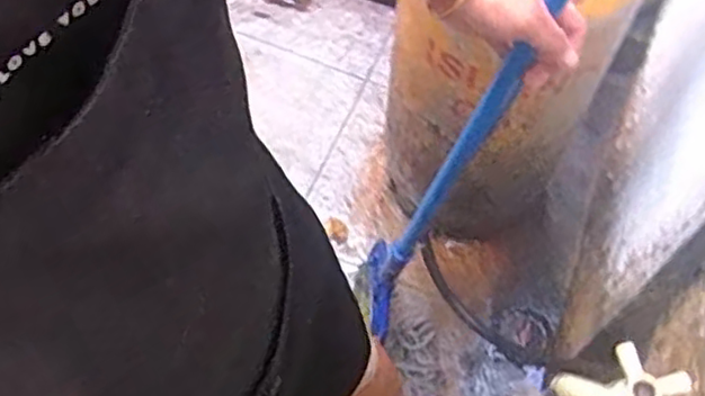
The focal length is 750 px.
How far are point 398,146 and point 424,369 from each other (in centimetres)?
37.6

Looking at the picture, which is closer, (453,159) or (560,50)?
(560,50)

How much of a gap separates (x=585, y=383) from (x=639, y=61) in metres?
1.085

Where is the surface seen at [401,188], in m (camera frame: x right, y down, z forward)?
(0.088, -0.019, 1.314)

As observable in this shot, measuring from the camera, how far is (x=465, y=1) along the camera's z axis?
1.949ft

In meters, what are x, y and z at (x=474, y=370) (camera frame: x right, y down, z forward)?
(0.210, 0.292, 1.286)

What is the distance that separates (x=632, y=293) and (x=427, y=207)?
260mm

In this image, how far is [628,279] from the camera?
35.53 inches

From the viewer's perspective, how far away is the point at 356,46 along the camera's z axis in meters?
1.549

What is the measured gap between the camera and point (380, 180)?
1.451m

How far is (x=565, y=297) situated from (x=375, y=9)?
72.7cm

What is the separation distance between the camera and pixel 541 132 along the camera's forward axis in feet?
3.358

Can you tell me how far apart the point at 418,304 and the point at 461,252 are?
12.7cm

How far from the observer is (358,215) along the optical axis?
143.6 cm

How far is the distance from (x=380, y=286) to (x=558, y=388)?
66.8 centimetres

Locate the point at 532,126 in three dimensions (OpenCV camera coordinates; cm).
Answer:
(24.7, -9.9, 101.4)

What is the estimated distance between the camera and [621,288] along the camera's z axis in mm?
926

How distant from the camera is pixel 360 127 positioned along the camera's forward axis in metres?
1.485

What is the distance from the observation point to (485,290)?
52.46 inches
